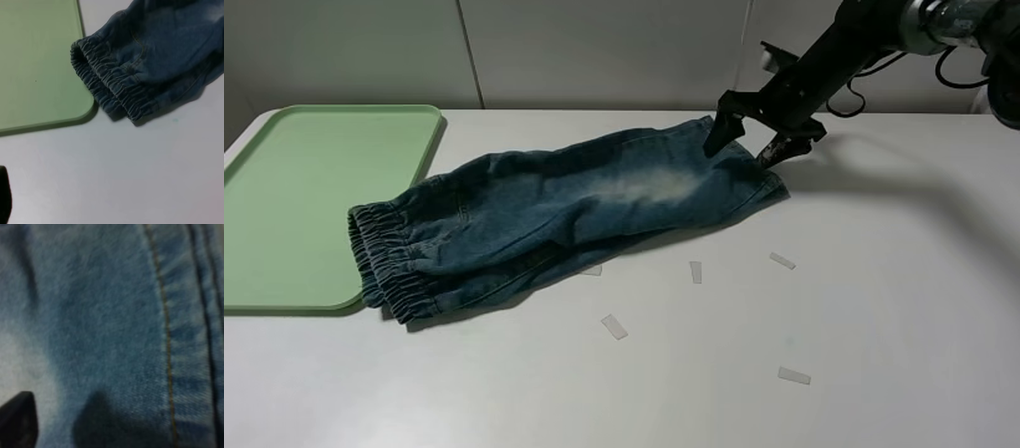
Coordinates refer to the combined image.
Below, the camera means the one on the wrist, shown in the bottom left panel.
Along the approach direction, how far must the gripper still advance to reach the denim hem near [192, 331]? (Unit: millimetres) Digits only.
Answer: 5
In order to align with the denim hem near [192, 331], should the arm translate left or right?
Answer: right
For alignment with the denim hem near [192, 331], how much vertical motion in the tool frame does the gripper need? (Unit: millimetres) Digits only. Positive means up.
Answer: 32
